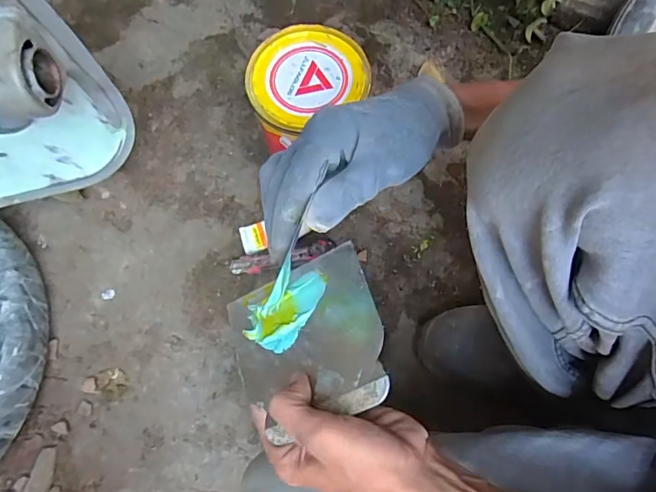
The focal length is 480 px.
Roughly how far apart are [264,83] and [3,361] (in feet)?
1.466

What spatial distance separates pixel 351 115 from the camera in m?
0.336

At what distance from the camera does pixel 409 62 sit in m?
0.764

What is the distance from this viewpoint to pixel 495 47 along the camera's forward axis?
76.0 cm

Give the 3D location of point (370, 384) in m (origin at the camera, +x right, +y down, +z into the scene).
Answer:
(0.029, 0.095, 0.328)

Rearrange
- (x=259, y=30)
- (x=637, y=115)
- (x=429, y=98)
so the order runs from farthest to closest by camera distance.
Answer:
(x=259, y=30) > (x=429, y=98) > (x=637, y=115)

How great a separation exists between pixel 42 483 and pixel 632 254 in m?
0.736

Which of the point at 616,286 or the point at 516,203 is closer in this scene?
the point at 616,286

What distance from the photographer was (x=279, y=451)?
34.1 cm

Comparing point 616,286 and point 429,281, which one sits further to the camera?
point 429,281

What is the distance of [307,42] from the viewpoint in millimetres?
597

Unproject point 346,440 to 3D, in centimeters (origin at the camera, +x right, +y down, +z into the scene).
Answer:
(1.2, 12.3, 30.6)

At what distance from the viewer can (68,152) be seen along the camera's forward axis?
60.9cm

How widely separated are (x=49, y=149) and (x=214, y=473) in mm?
447

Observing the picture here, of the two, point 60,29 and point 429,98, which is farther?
point 60,29

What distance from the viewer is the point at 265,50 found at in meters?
0.597

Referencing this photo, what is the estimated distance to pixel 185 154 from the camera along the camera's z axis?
2.442 feet

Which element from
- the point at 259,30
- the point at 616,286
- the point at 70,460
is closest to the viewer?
the point at 616,286

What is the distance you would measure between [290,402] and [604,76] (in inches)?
10.15

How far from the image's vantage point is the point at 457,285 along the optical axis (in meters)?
0.660

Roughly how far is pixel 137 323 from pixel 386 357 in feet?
1.126

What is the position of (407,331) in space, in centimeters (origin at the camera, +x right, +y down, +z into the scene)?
(10.8, 11.6, 64.5)

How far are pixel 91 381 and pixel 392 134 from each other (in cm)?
55.7
